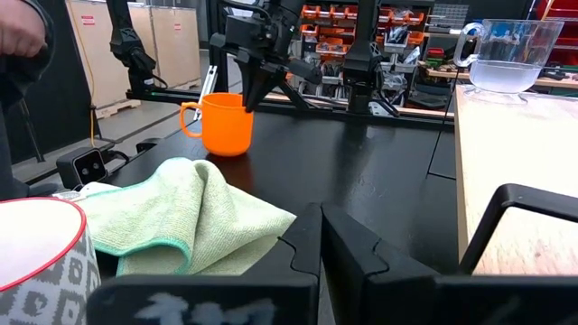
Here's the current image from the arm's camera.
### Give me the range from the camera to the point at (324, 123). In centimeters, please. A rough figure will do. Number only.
70

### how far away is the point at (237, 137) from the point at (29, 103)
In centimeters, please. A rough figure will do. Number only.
240

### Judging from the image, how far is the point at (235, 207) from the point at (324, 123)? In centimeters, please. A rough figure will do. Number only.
45

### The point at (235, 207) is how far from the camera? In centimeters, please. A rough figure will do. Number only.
29

